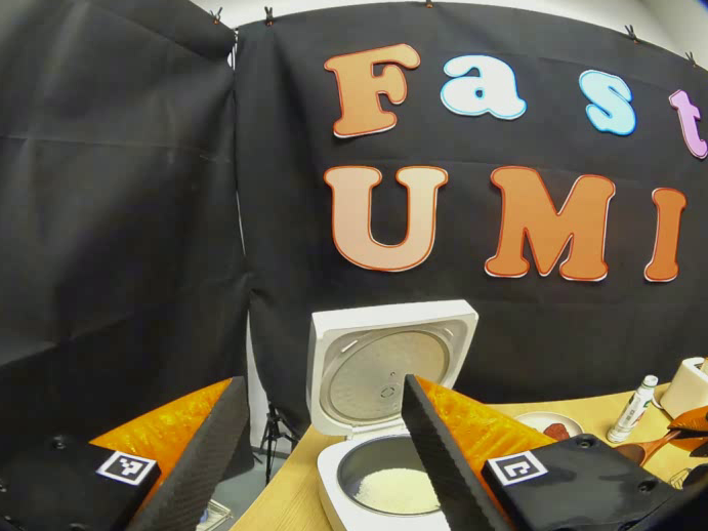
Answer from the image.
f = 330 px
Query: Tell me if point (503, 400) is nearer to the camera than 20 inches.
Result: no
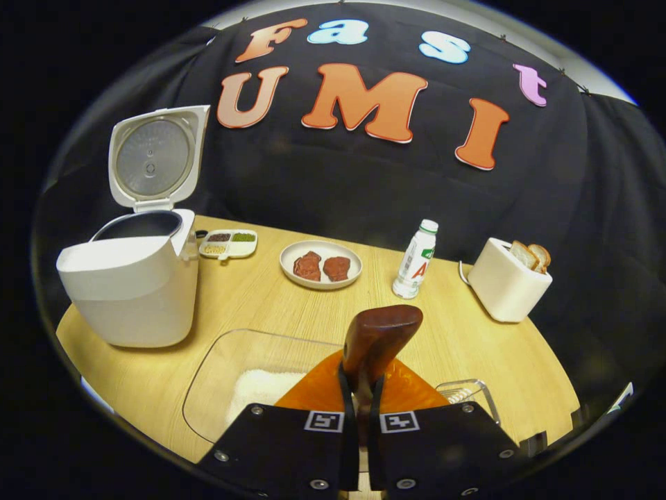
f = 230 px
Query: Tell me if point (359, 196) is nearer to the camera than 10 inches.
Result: no
